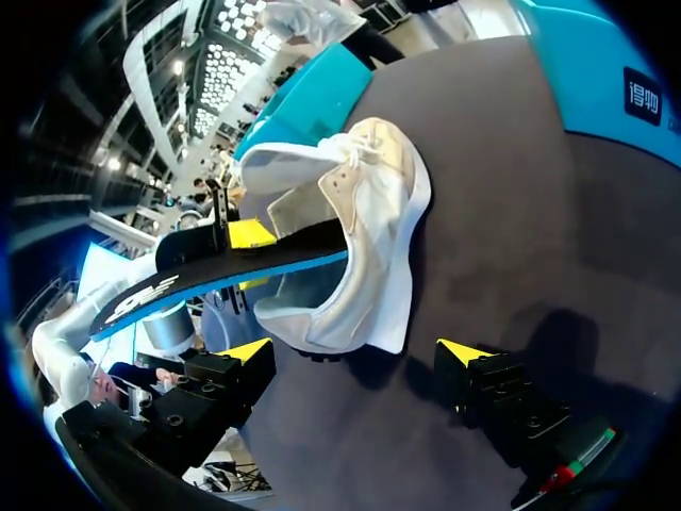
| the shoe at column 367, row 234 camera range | 16.0 centimeters |
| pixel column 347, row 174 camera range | 16.2 centimeters |
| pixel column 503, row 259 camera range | 15.6 centimeters |
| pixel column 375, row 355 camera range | 21.0 centimeters |
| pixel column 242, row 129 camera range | 556.8 centimeters |
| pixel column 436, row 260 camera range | 19.9 centimeters |
